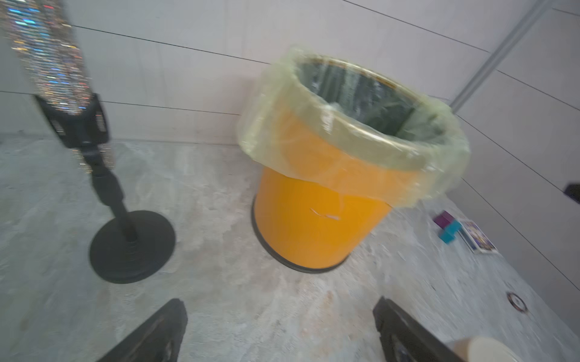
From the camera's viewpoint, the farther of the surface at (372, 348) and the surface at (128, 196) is the surface at (128, 196).
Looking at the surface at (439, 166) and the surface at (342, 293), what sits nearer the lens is the surface at (439, 166).
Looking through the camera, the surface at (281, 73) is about 9.1 inches away.
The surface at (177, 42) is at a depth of 15.0 inches.
